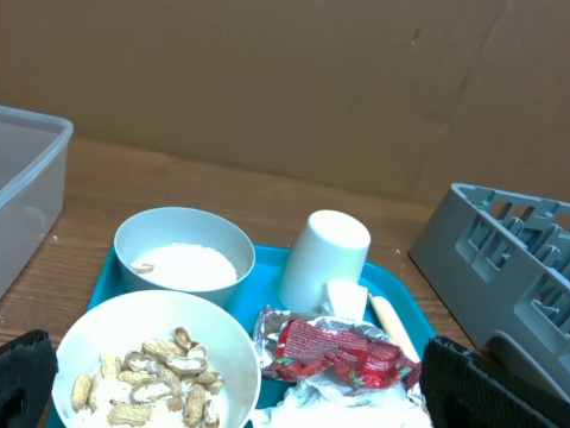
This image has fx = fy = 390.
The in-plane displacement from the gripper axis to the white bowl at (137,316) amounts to 3 inches to the left and 4 inches down.
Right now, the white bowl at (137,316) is 7 inches from the gripper tips.
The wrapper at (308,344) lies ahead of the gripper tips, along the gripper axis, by 4 inches.
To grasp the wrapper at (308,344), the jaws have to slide right.
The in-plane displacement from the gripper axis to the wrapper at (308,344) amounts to 2 inches to the right and 4 inches down.
